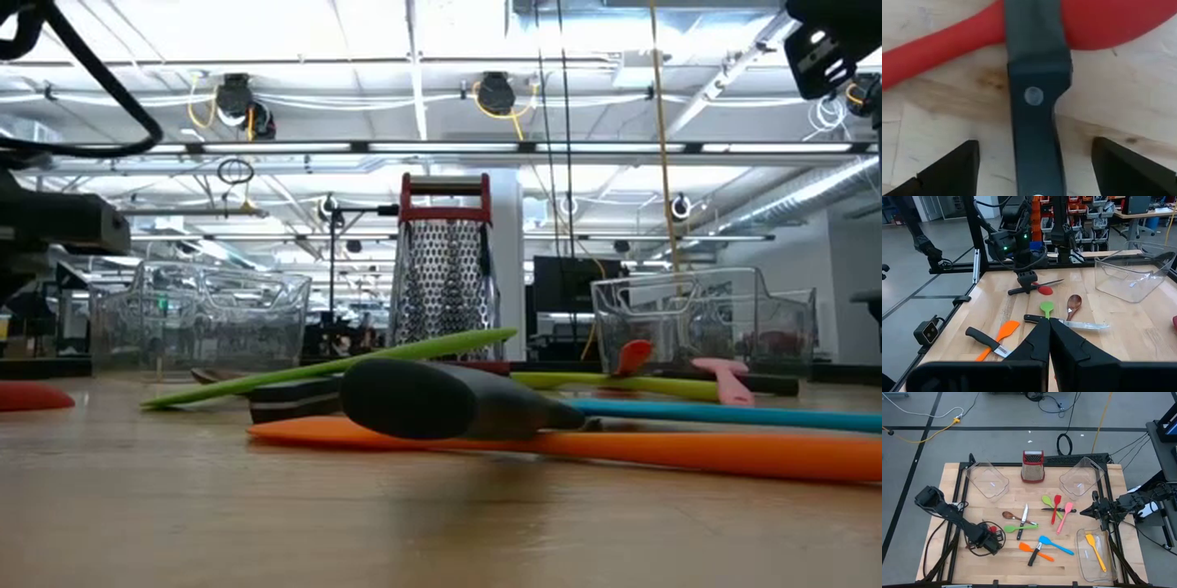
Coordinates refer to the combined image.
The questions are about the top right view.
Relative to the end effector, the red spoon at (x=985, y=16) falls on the left.
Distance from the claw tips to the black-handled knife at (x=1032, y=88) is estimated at 3 centimetres.
